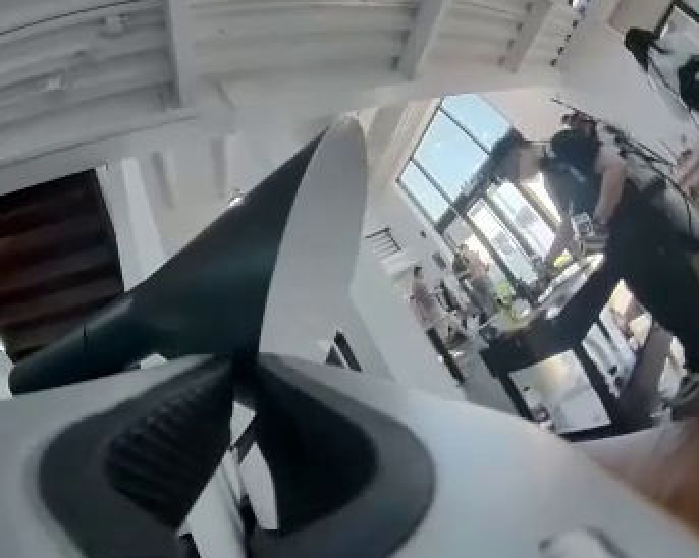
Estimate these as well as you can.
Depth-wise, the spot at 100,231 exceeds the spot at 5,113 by 2.7 feet.
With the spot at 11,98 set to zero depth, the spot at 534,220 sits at 17.8 feet.
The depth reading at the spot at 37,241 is 4.7 feet.
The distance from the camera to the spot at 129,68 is 3.8 feet.
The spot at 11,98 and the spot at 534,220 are 25.6 feet apart.
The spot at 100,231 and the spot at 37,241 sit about 1.6 feet from each other.
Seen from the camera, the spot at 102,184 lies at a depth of 5.4 feet.
